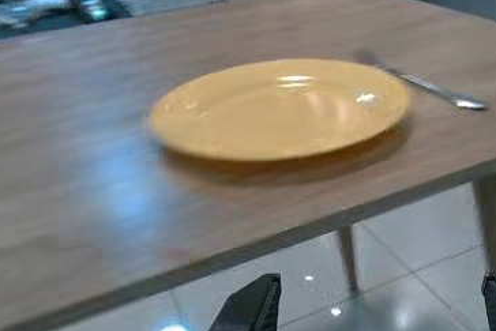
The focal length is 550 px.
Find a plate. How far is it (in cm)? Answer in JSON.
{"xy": [252, 96], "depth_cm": 46.3}
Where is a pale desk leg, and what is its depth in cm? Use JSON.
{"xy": [493, 191], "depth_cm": 55.1}
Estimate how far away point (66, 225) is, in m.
0.323
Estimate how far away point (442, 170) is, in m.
0.348
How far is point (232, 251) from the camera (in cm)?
29.6
